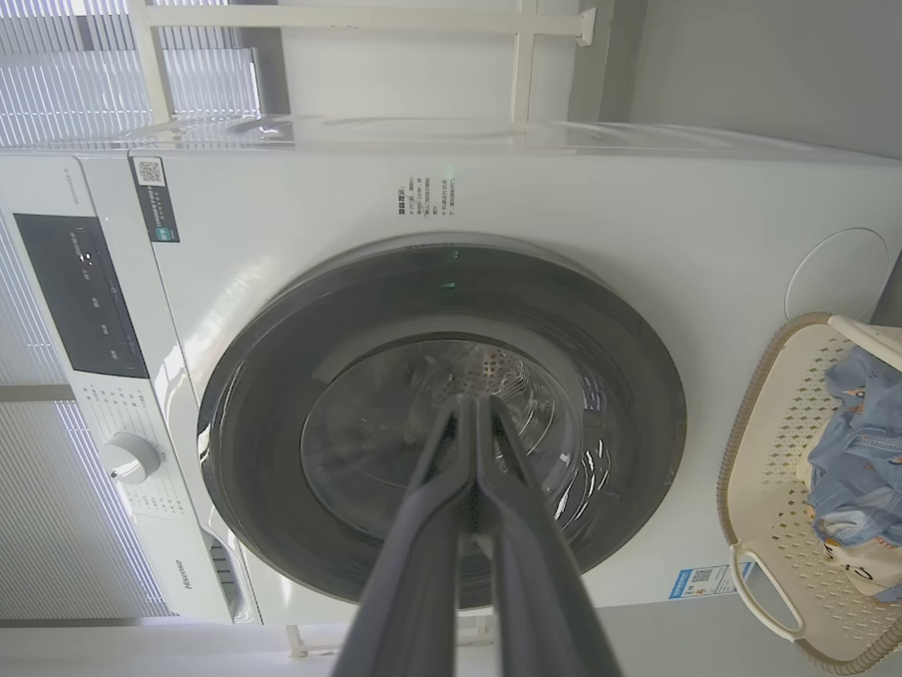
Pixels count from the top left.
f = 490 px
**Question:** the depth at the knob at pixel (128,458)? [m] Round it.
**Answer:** 0.50 m

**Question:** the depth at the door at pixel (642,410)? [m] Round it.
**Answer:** 0.47 m

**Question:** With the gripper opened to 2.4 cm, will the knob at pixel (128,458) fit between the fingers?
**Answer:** no

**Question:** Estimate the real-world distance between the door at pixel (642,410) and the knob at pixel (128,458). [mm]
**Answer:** 517 mm

